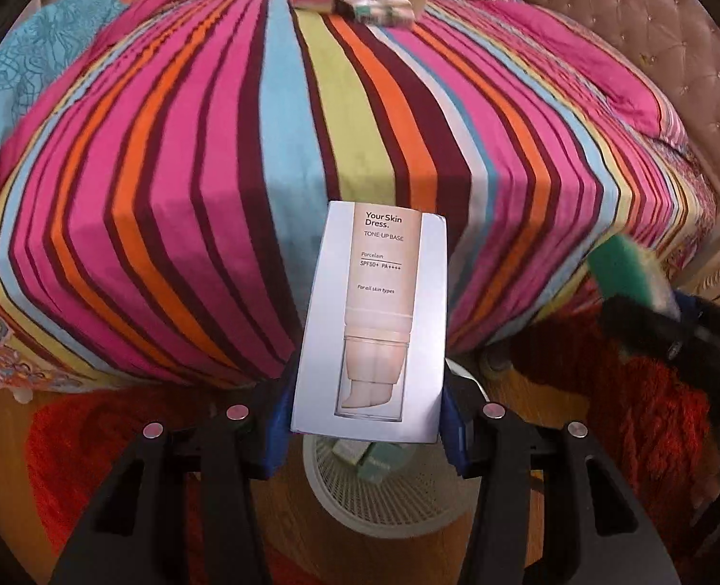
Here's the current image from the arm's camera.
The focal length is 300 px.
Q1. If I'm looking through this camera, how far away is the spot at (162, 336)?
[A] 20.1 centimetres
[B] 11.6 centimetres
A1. [A]

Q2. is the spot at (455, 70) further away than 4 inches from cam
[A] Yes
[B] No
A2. [A]

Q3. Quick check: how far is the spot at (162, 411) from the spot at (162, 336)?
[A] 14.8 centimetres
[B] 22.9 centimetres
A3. [A]

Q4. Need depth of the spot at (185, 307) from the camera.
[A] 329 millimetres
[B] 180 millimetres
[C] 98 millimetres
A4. [B]

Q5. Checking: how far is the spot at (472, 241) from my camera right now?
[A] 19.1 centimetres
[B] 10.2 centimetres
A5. [A]

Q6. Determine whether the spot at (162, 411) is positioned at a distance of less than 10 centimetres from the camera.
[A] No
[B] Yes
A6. [A]

